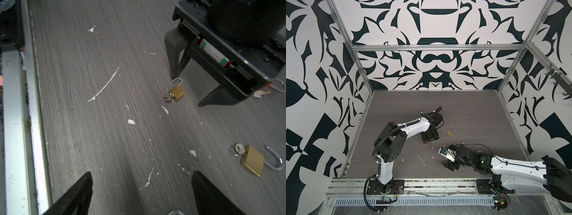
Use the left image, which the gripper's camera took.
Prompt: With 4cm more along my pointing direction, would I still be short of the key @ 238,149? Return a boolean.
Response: true

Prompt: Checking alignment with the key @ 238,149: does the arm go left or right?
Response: right

